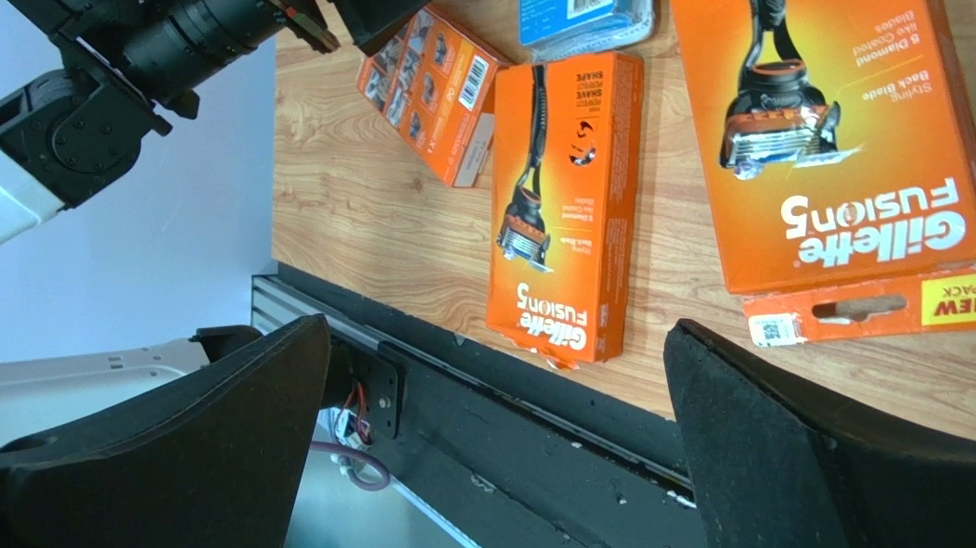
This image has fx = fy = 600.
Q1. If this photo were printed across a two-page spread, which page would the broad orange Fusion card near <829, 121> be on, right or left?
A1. Right

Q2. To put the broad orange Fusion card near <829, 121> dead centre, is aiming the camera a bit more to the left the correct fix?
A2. No

